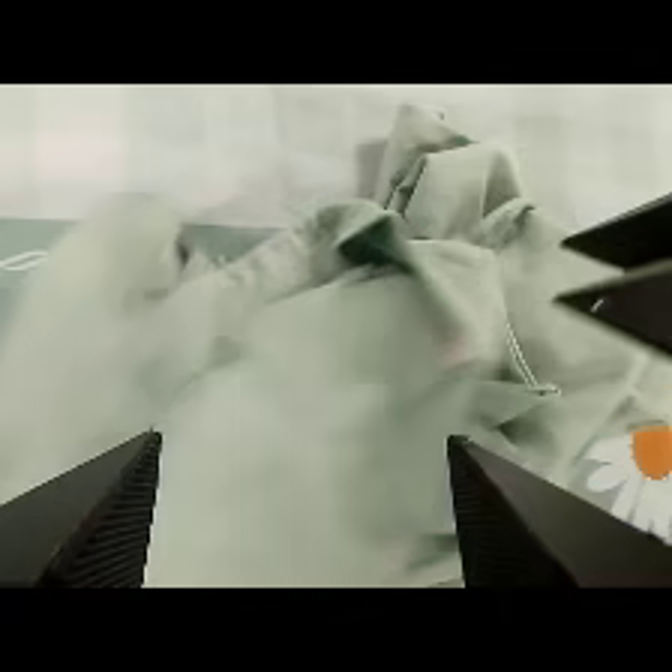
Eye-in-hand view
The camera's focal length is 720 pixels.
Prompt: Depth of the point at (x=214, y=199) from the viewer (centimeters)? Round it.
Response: Around 35cm.

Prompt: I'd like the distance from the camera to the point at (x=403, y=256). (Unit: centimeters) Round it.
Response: 38cm or so.

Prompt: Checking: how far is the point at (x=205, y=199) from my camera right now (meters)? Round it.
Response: 0.34m, roughly.

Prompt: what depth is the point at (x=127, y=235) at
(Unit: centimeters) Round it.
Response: 33cm from the camera.

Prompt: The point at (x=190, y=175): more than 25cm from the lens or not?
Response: yep

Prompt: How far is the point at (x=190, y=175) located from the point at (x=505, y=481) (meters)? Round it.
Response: My estimate is 0.27m.

